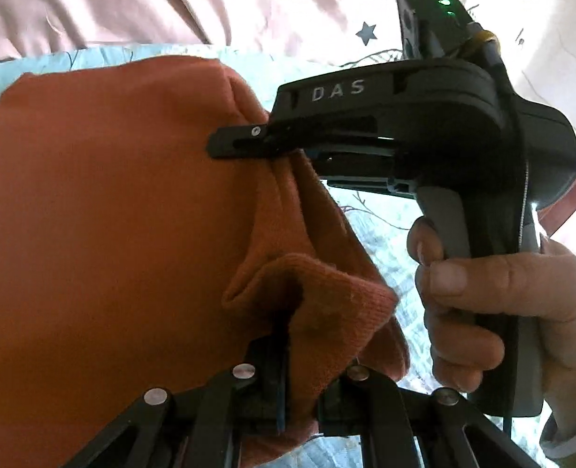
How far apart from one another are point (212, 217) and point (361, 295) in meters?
0.075

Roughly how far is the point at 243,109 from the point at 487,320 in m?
0.169

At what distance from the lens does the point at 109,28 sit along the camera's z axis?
0.714ft

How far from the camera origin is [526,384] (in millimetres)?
74

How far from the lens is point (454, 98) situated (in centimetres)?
6.4

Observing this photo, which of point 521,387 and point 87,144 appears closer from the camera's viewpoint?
point 521,387

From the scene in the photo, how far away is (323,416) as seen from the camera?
0.225 ft

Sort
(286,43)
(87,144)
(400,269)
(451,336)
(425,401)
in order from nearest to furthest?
(425,401) < (451,336) < (87,144) < (400,269) < (286,43)

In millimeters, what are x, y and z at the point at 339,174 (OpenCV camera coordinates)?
(29, -34, 161)

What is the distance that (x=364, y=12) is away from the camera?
335 mm

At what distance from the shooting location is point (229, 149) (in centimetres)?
14.3

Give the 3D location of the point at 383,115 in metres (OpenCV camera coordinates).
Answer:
(0.031, -0.039, 0.085)

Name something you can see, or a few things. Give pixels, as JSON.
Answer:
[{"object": "orange garment", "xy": [86, 226]}]

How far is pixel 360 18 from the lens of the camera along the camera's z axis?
13.43 inches

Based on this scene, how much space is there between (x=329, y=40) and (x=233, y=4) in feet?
0.514

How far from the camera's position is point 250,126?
139mm

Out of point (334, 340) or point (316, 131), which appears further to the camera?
point (316, 131)

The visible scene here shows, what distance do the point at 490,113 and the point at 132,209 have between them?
146 mm
